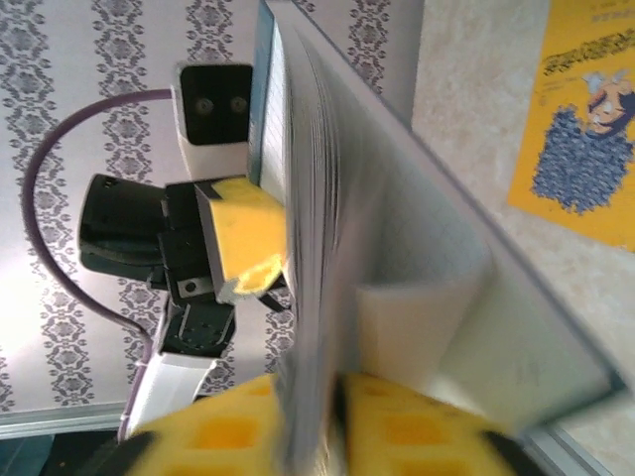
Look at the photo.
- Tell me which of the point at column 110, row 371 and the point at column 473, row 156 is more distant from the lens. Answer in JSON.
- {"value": "point at column 110, row 371"}
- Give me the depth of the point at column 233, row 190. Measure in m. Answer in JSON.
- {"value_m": 0.179}
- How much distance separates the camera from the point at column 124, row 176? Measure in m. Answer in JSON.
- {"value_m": 0.655}
